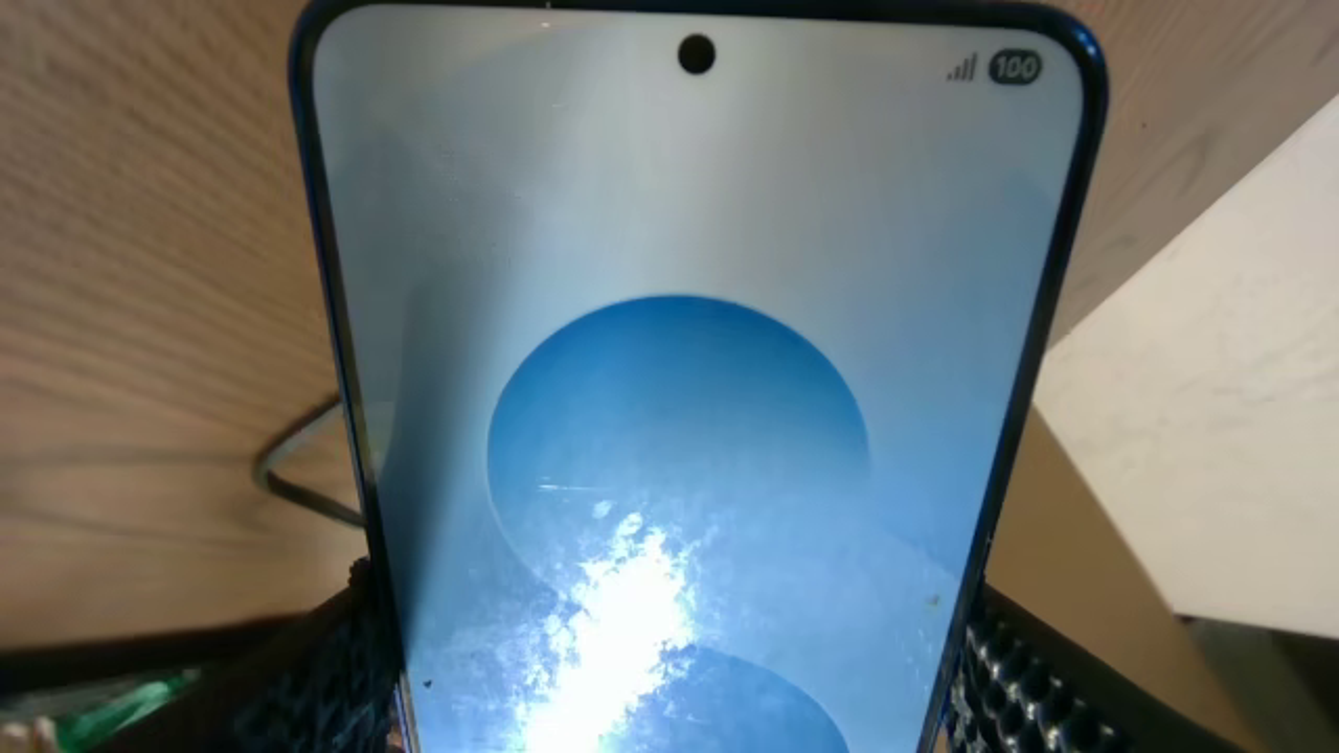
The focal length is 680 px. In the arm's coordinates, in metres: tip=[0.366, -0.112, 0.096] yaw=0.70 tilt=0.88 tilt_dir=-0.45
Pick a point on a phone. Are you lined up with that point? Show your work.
Phone: pixel (695, 218)
Spot straight below the gripper: (668, 618)
Gap right in the image ≈ 0.019 m
Gap up in the image ≈ 0.041 m
Image right, in the arm's axes = (cos(yaw), sin(yaw)) = (cos(0.70), sin(0.70)) = (0.765, 0.644)
Image up, in the arm's axes = (-sin(yaw), cos(yaw)) = (-0.644, 0.765)
Move = gap right * image right + gap up * image up = 0.019 * (0.765, 0.644) + 0.041 * (-0.644, 0.765) = (-0.012, 0.044) m
Target = tip + move = (0.366, -0.112) + (-0.012, 0.044) = (0.354, -0.068) m
Distance to move = sqrt((-0.012)^2 + 0.044^2) = 0.046 m
Lined up (within 0.02 m)? 0.046 >= 0.02, so no
